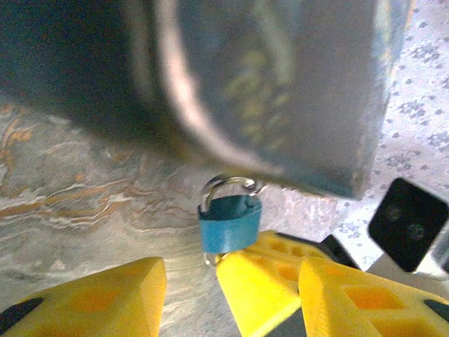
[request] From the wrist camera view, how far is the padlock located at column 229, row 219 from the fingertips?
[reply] 2.4 cm
